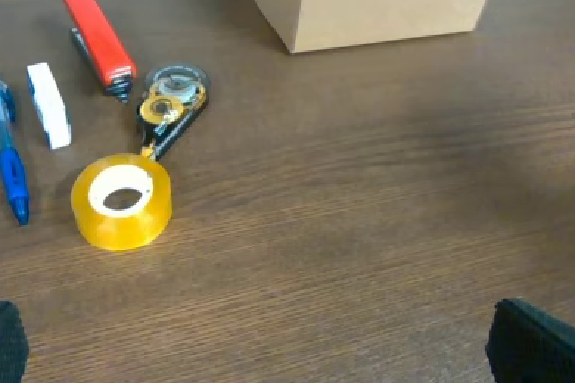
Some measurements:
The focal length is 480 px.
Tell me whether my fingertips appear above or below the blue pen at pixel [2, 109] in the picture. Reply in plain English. The fingertips appear below the blue pen at pixel [2, 109] in the picture.
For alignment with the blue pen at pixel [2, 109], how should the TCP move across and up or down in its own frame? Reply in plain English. The alignment correction needed for the blue pen at pixel [2, 109] in the end effector's frame is 17.1 centimeters to the left and 3.8 centimeters down.
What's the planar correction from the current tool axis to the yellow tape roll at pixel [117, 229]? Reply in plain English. Move the gripper 7.5 centimeters to the left and 7.2 centimeters down.
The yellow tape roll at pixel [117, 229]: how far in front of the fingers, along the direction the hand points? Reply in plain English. 13.7 centimeters from the fingertips.
